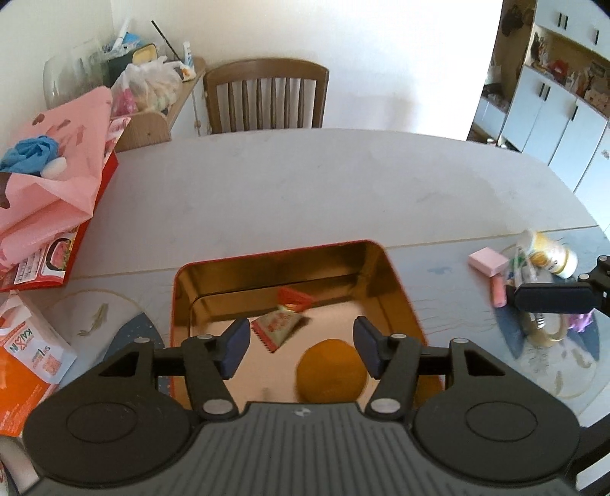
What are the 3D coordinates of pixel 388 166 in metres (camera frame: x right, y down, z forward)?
(0.144, -0.147, 0.446)

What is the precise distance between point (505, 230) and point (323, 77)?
2.712 ft

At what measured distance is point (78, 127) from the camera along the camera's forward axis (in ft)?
0.905

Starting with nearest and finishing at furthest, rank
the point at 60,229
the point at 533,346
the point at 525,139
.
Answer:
the point at 60,229, the point at 533,346, the point at 525,139

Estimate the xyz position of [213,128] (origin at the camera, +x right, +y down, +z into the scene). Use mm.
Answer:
(-340, -482, 979)

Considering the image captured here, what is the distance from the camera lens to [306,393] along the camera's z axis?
0.181 m

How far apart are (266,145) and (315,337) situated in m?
0.346

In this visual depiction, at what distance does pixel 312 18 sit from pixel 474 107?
0.933 meters

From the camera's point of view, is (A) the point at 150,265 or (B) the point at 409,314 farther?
(A) the point at 150,265

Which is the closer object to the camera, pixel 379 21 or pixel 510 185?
pixel 510 185

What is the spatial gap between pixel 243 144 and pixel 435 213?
1.114 feet

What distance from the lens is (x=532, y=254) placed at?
11.97 inches

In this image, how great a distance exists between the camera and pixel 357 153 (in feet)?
1.522

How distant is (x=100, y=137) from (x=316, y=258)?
0.297 metres

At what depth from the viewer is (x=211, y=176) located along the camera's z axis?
0.409m

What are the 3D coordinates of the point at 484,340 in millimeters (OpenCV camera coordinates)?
(197, 93, 252)

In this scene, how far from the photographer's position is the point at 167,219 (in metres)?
0.346

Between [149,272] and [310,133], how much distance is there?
0.378 metres

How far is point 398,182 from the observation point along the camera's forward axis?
41.7 centimetres

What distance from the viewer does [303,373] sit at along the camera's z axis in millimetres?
186

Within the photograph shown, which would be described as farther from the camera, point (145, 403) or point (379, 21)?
point (379, 21)

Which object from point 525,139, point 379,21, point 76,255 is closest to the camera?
point 76,255

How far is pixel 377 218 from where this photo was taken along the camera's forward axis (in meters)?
0.363
